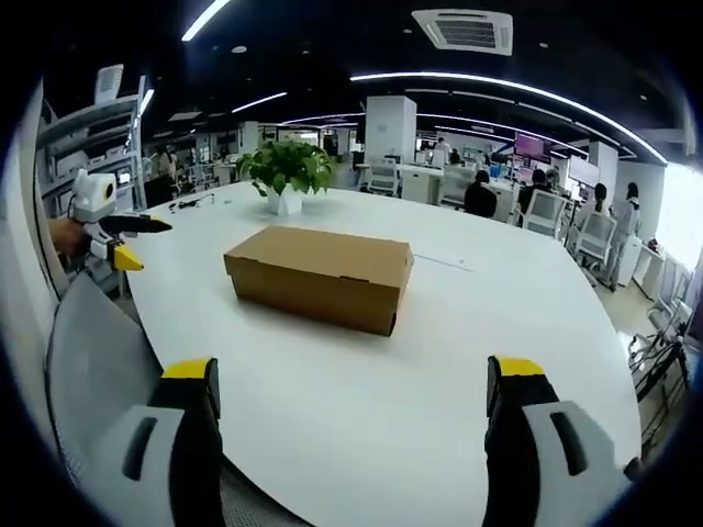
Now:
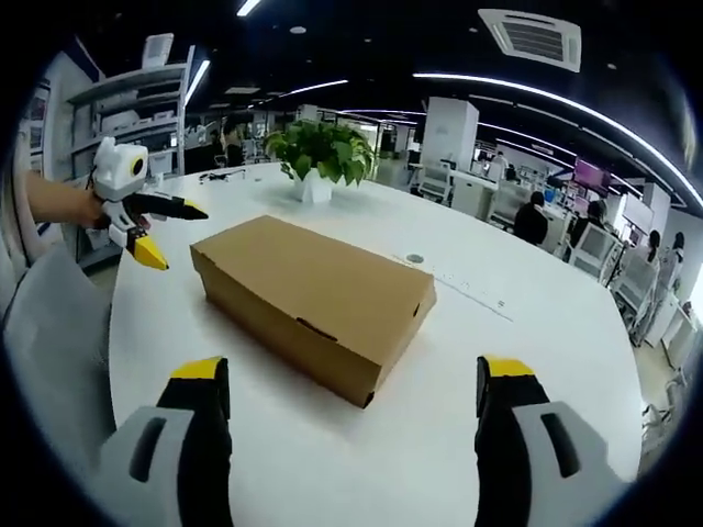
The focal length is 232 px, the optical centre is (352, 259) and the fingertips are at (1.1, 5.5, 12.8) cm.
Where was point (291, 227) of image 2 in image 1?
[300, 231]
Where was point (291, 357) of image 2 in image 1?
[326, 315]
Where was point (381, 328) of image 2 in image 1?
[389, 271]
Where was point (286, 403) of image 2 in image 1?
[328, 345]
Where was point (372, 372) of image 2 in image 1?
[393, 297]
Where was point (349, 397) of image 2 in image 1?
[376, 331]
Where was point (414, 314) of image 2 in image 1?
[405, 264]
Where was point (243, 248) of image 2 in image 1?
[273, 248]
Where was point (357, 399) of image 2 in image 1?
[382, 329]
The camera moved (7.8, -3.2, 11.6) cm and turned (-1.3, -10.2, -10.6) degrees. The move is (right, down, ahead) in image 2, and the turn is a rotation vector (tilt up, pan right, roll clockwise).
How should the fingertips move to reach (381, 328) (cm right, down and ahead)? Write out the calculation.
Same point in image 1: (389, 271)
Lens distortion: small
Without the rotation = (389, 271) rotated by (1.3, 10.2, 10.6) degrees = (430, 277)
Parallax in y = 277 - 328 = -51 px
Pixels from centre = 277 - 259 = 18 px
Depth = (focal length × move down - pixels from centre × move ahead) / parallax = (232 × (-3.2) - 18 × 11.6) / (-51) = (-742.4 - 208.8) / (-51) = -951.2 / (-51) = 18.7 cm
Right of the camera ≈ 2.5 cm
Down from the camera ≈ 5.8 cm
From the fingertips = (right, down, depth) - fingertips = (2.5, 5.8, 18.7) - (1.1, 5.5, 12.8) = (1.4, 0.3, 5.9) cm
Would the fingertips close on that exact spot? no
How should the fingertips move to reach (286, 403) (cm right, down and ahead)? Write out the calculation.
Same point in image 1: (328, 345)
Lens distortion: too large to triangulate
Estimated depth ≈ 19.7 cm
Right of the camera ≈ -6.7 cm
Down from the camera ≈ 14.7 cm
From the fingertips = (right, down, depth) - fingertips = (-6.7, 14.7, 19.7) - (1.1, 5.5, 12.8) = (-7.8, 9.2, 6.9) cm
Would the fingertips close on that exact spot? no
